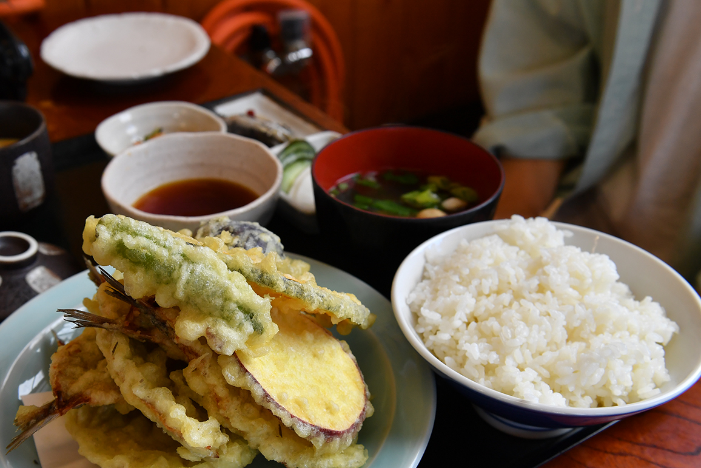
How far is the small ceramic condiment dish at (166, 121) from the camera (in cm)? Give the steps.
Edge pixels: (97, 142), (219, 116)
True span ≈ 10.4 cm
Apparent span = √((219 − 97)² + (142 − 116)²) = 125 px
Focal length ≈ 730 px
Distance from the camera = focal length × true span / apparent span = 730 × 10.4 / 125 = 60.7 cm
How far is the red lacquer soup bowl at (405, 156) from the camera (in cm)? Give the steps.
Edge pixels: (314, 192), (501, 192)
True span ≈ 12.4 cm
Apparent span = 501 − 314 = 187 px
Distance from the camera = focal length × true span / apparent span = 730 × 12.4 / 187 = 48.4 cm
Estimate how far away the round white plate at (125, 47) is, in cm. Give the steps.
Edge pixels: (40, 47), (209, 47)
True span ≈ 17.5 cm
Apparent span = 209 − 40 = 169 px
Distance from the camera = focal length × true span / apparent span = 730 × 17.5 / 169 = 75.6 cm
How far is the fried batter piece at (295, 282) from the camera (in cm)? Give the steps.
Edge pixels: (196, 237), (375, 317)
True span ≈ 9.1 cm
Apparent span = √((375 − 196)² + (317 − 237)²) = 196 px
Distance from the camera = focal length × true span / apparent span = 730 × 9.1 / 196 = 33.9 cm
